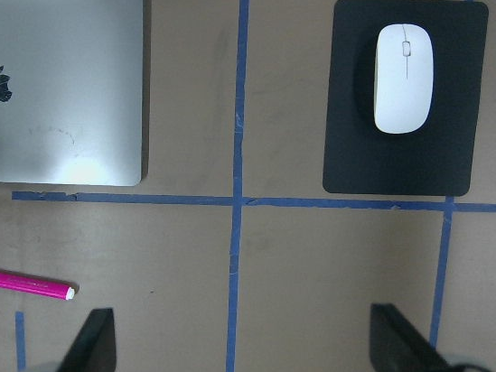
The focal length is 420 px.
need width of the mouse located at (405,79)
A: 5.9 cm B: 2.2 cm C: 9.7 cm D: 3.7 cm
A
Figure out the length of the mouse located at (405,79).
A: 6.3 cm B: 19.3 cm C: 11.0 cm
C
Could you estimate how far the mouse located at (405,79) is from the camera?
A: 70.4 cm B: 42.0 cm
B
